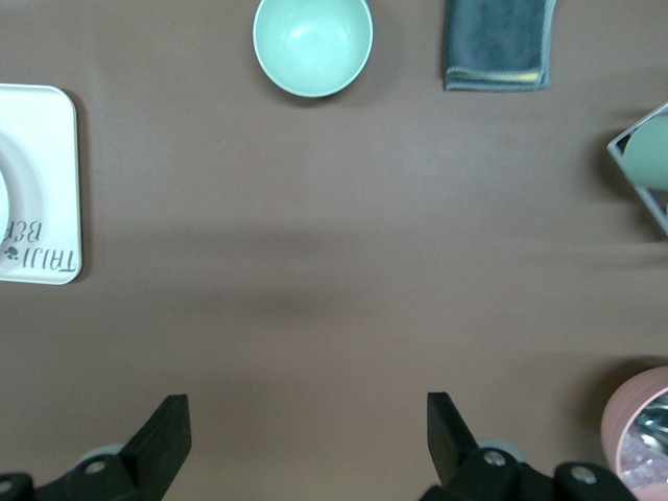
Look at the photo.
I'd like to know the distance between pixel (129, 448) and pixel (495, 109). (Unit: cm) About 51.8cm apart.
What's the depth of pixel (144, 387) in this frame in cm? Estimated at 58.9cm.
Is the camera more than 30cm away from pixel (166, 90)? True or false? true
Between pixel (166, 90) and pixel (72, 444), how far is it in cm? That's roughly 54.4cm.
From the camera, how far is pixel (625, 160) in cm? It's about 44.4cm away.
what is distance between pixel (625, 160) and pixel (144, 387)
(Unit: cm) Approximately 68.9cm.
